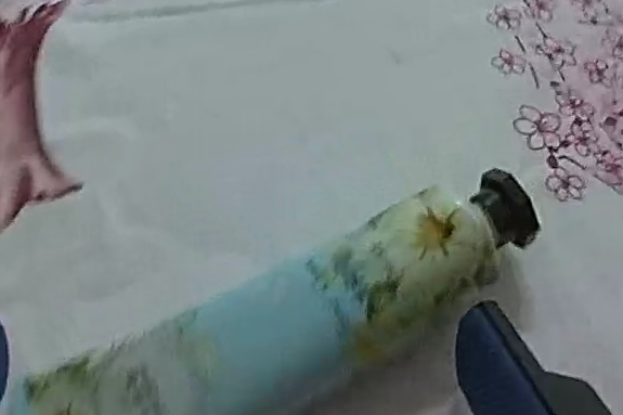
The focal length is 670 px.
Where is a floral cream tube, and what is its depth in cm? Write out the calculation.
Location: (250, 352)
Edges: (248, 281), (308, 409)
Span in the image = sqrt((308 - 248)^2 + (409 - 281)^2) = 141 px
Actual span: about 2.7 cm
Depth = focal length * actual span / span in the image = 670 * 2.7 / 141 = 12.8 cm
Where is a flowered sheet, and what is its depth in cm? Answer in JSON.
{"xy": [348, 5], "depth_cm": 19.0}
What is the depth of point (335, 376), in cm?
11.7
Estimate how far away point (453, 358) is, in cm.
12.0
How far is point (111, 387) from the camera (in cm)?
12.2
